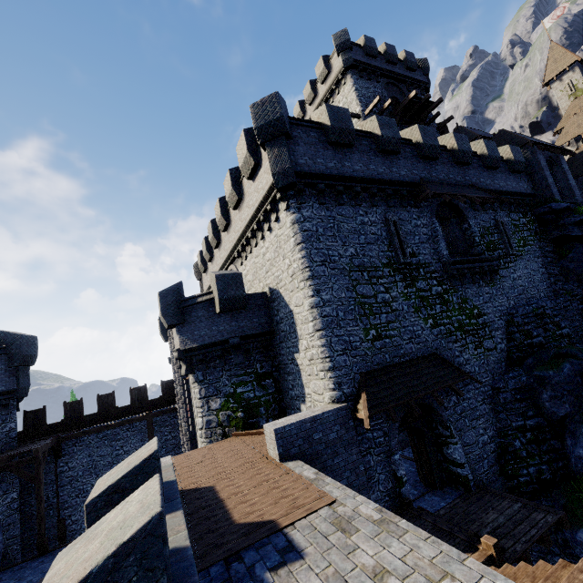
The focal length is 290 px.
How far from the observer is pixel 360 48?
26141 mm

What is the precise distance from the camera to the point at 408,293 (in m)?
13.5

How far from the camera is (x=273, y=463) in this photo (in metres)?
9.10

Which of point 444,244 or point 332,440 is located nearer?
point 332,440

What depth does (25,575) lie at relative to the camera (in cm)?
1312

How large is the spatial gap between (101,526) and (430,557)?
4.56 metres

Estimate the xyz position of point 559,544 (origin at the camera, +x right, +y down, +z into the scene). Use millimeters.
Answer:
(10497, 9891, 11406)

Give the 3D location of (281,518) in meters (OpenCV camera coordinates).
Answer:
(-0.22, 4.71, 6.04)

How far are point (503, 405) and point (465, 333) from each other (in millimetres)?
3679

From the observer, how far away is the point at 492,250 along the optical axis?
683 inches

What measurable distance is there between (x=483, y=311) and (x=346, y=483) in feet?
37.4

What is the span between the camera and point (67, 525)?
57.5 feet

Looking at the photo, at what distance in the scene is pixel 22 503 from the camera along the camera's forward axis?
1698 cm

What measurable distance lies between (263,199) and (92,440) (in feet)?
62.4

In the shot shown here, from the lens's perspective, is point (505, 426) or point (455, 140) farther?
point (455, 140)

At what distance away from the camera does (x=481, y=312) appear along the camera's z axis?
15398mm

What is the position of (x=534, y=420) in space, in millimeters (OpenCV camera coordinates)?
(11171, 5932, 13414)

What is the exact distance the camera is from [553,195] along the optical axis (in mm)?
22281

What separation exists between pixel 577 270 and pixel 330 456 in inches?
862

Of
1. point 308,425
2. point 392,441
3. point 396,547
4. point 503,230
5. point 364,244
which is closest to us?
point 396,547

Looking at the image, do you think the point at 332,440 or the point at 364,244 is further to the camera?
the point at 364,244

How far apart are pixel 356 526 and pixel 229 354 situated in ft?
33.5

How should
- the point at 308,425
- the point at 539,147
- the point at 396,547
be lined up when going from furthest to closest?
the point at 539,147, the point at 308,425, the point at 396,547
